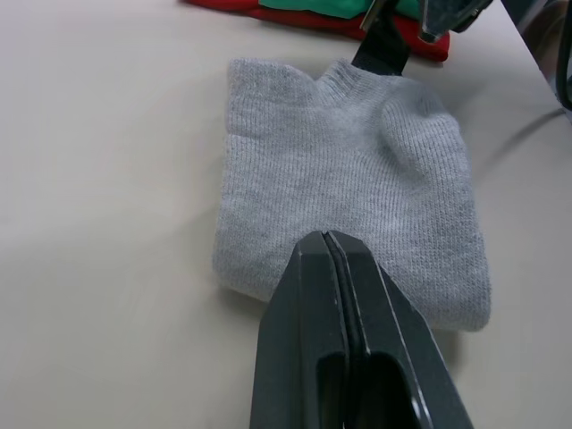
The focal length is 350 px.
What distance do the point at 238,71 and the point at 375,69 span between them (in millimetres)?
86

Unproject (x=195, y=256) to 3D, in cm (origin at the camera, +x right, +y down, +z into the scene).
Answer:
(-2.8, 1.4, 11.0)

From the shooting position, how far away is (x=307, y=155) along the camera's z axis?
12.1cm

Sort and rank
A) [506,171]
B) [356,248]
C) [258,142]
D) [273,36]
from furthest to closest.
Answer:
[273,36], [506,171], [258,142], [356,248]

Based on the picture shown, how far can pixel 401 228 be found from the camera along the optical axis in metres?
0.107

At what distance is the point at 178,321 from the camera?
0.324 ft

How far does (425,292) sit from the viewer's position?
0.311 feet

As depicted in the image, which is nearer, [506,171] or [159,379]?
[159,379]

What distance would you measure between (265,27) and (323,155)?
0.173 m

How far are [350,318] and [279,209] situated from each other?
0.171ft

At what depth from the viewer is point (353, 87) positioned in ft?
0.503

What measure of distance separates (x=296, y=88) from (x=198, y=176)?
4.9 centimetres

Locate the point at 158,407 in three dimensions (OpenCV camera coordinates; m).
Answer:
(-0.031, 0.048, 0.086)

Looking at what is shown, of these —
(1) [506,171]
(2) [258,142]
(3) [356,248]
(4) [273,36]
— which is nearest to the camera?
(3) [356,248]

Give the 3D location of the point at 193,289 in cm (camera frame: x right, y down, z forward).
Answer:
(-2.7, 2.3, 10.4)

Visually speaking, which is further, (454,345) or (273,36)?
(273,36)

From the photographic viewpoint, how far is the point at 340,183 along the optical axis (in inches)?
4.64

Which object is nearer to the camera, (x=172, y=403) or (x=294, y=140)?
(x=172, y=403)

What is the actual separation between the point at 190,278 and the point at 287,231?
3.2 cm

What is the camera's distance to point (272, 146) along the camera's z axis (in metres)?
0.119

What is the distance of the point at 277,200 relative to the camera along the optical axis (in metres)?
0.110

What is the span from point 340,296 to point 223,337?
4.5 cm

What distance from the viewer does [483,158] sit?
0.181 m
